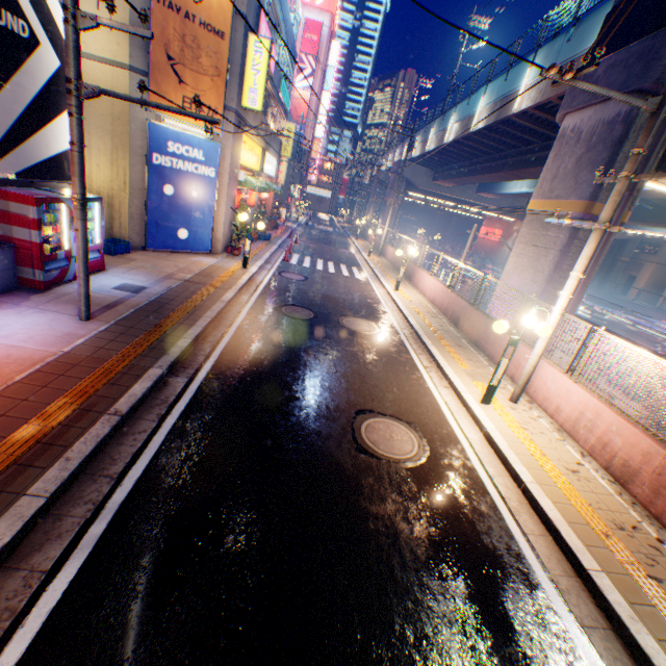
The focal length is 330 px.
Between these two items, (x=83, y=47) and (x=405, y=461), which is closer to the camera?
(x=405, y=461)

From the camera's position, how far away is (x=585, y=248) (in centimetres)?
669

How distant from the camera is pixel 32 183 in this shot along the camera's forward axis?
7.73 m

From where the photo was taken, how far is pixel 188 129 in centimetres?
1212

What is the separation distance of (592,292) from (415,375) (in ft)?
119

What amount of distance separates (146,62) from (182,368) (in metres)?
10.7

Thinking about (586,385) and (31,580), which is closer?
(31,580)

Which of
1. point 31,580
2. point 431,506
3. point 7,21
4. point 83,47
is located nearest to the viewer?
point 31,580

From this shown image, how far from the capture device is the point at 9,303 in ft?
22.5

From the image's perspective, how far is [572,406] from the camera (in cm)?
706

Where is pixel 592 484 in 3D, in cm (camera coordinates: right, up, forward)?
(447, -261, 573)

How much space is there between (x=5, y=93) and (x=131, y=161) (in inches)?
199

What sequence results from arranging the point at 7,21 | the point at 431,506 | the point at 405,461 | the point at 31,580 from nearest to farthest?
the point at 31,580 → the point at 431,506 → the point at 405,461 → the point at 7,21

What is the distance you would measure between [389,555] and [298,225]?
38.4 metres

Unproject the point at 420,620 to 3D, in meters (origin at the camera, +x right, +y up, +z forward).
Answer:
(0.89, -2.90, 3.35)

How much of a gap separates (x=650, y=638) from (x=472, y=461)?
8.91ft

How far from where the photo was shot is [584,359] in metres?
6.98

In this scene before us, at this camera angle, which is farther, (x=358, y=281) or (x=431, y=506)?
(x=358, y=281)

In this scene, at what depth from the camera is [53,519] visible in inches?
134

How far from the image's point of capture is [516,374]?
8984 millimetres

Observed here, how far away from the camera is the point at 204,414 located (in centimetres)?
542

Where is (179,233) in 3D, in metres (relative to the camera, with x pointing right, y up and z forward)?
(-6.17, 3.99, 13.38)

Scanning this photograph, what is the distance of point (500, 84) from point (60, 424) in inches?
956
